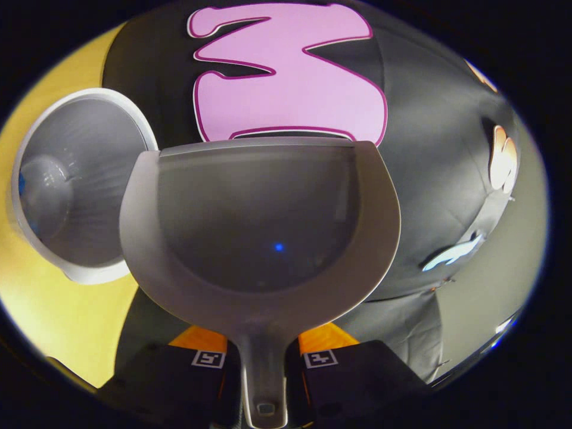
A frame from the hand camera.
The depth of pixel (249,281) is 12.7 centimetres.
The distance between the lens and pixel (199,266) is 12.5 centimetres.
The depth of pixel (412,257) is 35.7 centimetres.
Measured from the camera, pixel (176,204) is 12.8 centimetres away.
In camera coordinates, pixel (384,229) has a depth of 12.3 centimetres.
